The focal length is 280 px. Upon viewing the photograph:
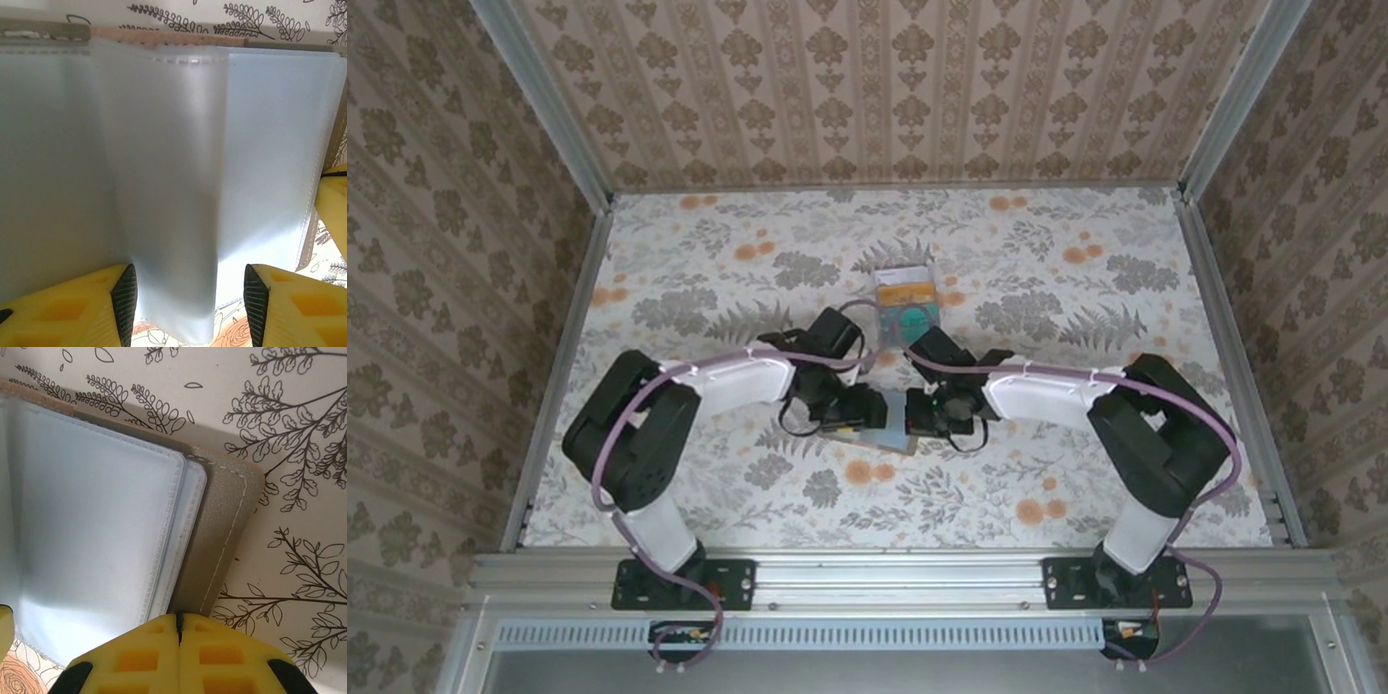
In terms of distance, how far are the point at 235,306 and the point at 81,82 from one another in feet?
0.387

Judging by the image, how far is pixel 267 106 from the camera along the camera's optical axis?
0.293 feet

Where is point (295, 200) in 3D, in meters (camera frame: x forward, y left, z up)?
(0.113, -0.050, -0.011)

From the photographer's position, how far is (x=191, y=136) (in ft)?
0.237

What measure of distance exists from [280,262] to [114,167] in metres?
0.090

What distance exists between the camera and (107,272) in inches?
3.30

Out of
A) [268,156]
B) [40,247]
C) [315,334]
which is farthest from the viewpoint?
[268,156]

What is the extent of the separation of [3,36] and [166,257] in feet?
0.229

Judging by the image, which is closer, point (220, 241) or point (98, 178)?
point (98, 178)

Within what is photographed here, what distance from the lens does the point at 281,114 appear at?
0.306ft

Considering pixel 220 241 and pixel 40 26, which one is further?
pixel 220 241

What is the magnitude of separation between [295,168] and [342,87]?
0.036 metres

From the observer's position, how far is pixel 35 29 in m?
0.064

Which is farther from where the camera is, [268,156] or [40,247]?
[268,156]

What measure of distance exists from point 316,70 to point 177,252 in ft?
0.251

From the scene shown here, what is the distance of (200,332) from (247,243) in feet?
0.117

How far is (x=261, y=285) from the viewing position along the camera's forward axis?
2.91 inches

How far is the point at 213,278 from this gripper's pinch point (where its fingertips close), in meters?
0.007

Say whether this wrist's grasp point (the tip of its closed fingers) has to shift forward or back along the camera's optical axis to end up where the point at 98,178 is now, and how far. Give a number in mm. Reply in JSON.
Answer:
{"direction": "back", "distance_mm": 17}

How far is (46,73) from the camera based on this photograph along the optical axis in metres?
0.064

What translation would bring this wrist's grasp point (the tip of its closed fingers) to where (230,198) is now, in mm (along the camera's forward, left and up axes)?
(1, -13, 26)

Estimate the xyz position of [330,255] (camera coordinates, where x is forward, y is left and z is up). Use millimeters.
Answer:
(156, -90, -47)

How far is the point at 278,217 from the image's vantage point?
111 mm

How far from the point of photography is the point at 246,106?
0.086 m

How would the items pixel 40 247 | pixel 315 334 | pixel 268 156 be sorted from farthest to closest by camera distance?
pixel 268 156, pixel 40 247, pixel 315 334

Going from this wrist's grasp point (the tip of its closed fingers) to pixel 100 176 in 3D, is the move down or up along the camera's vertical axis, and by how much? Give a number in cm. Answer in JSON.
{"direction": "up", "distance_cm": 3.4}

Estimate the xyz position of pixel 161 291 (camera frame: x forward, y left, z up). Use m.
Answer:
(0.094, 0.004, -0.039)
